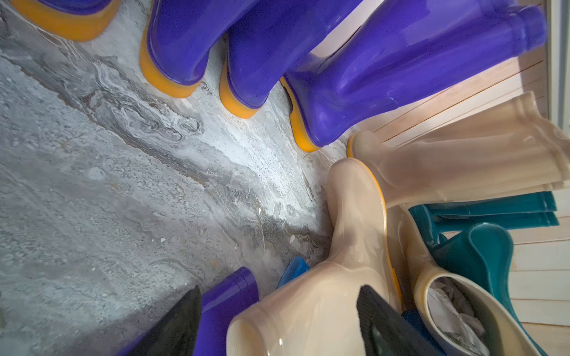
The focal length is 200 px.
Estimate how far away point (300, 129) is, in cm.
33.2
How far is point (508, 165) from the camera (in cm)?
23.9
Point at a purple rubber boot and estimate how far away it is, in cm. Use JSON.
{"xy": [422, 45], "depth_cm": 22.3}
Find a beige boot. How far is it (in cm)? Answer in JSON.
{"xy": [499, 153], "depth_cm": 24.8}
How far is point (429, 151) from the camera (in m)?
0.312
